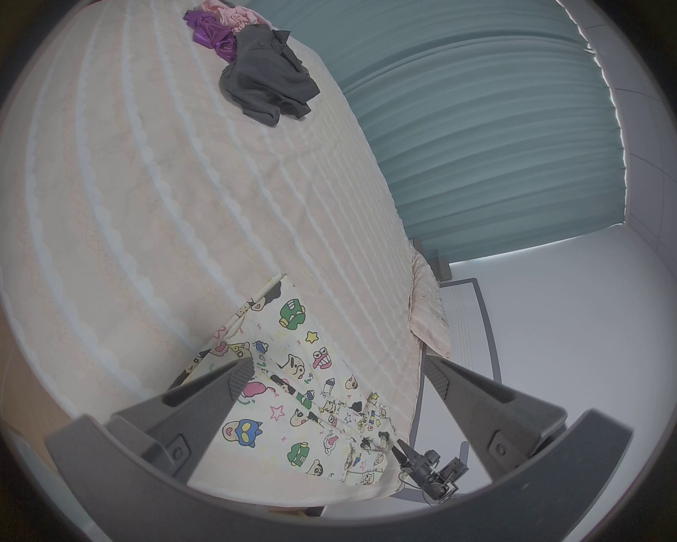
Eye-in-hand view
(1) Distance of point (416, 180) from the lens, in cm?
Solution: Around 129.0 centimetres
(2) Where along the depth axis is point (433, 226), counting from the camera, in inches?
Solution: Around 59.4 inches
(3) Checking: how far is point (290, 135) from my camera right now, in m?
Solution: Around 0.366 metres
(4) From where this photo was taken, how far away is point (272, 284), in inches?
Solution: Around 10.3 inches
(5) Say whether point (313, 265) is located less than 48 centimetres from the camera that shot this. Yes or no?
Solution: Yes
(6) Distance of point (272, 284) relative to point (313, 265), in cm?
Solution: Around 11.0 centimetres
